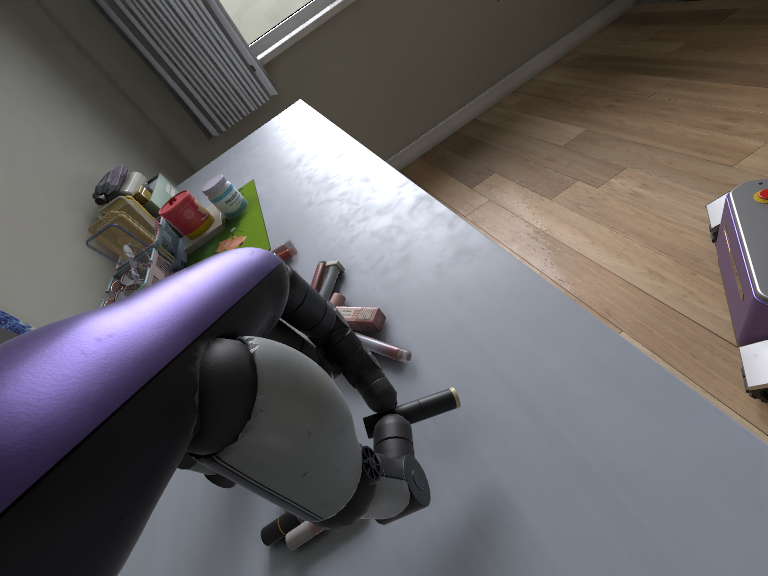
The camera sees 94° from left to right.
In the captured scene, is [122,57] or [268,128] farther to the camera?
[122,57]

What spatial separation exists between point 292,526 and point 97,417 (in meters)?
0.279

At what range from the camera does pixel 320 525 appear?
0.522ft

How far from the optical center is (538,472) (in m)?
0.256

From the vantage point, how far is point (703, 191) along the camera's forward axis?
47.48 inches

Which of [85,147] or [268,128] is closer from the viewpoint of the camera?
[85,147]

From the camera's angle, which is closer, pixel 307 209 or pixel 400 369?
pixel 400 369

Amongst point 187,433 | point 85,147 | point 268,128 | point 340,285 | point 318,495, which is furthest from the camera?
point 268,128

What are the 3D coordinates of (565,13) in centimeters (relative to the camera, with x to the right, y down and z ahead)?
(106.4, -160.9, 211.0)

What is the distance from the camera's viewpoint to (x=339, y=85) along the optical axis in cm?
187.6

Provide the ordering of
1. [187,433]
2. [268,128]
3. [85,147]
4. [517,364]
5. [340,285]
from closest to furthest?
[187,433] < [517,364] < [340,285] < [85,147] < [268,128]

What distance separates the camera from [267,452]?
0.403ft

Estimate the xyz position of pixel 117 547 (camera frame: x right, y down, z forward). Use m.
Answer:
(-0.058, 0.057, 0.079)

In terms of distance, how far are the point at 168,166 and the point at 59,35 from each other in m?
0.554

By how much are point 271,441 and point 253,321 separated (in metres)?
0.051

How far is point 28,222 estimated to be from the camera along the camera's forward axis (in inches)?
25.75

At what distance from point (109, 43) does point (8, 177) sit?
1.203m

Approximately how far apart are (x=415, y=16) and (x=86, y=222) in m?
1.808

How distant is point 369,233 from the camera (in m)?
0.547

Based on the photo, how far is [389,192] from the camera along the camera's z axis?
598 mm

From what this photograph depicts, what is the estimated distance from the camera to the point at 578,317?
31.5cm

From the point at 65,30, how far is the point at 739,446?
2.191 meters

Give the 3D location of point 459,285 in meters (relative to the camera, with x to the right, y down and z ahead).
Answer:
(0.084, -0.003, 0.400)
